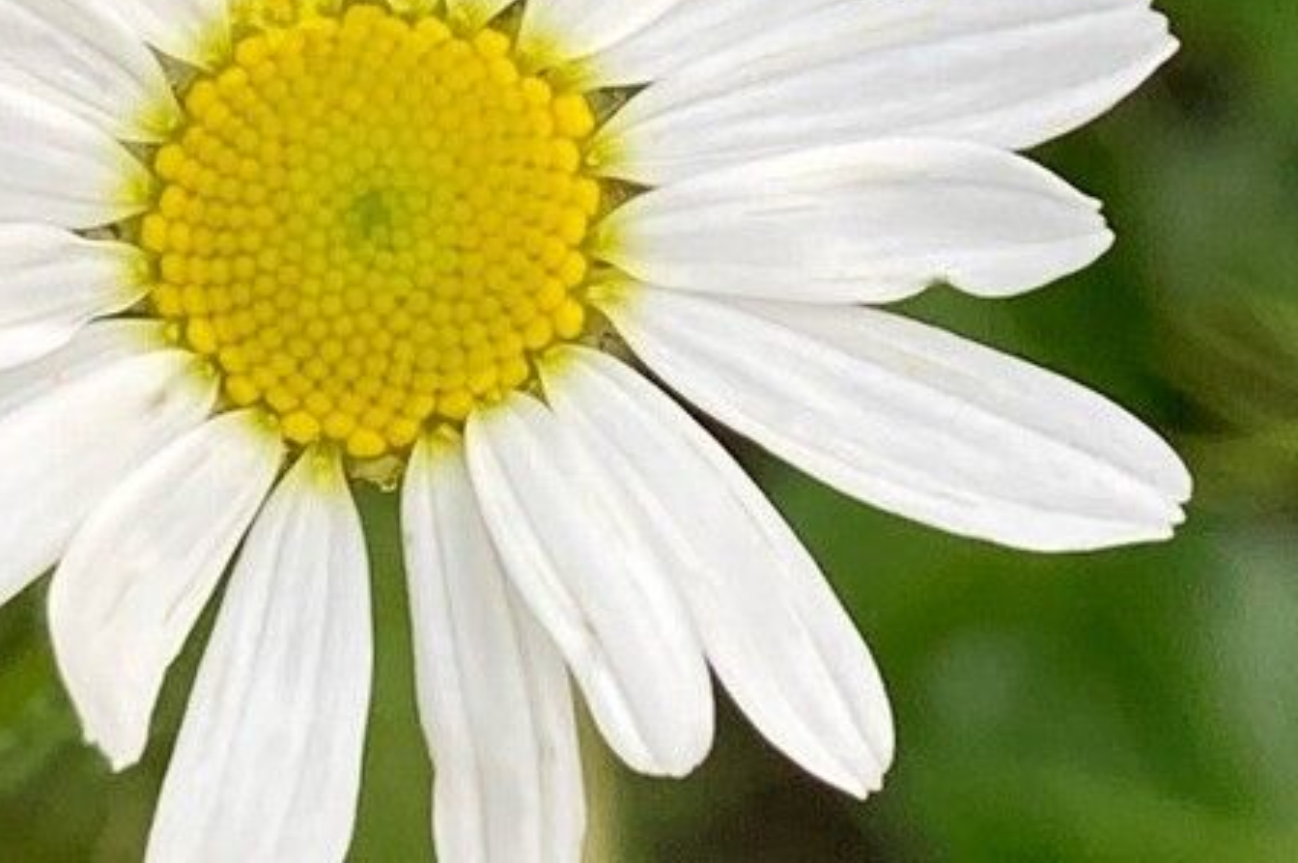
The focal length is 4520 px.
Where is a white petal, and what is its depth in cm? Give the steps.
Pixel: (914, 418)
Edge pixels: (606, 308), (1180, 511)
Size in pixels = √((1180 − 606)² + (511 − 308)²) = 609 px
Real size ≈ 1.5 cm
Distance = focal length × real size / size in pixels = 4520 × 1.5 / 609 = 11.1 cm
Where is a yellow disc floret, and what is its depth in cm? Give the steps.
Pixel: (372, 221)
Edge pixels: (152, 296), (580, 157)
Size in pixels = √((580 − 152)² + (296 − 157)²) = 450 px
Real size ≈ 1.1 cm
Distance = focal length × real size / size in pixels = 4520 × 1.1 / 450 = 11.0 cm
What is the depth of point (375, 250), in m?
0.11
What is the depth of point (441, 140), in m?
0.11
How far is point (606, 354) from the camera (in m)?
0.11
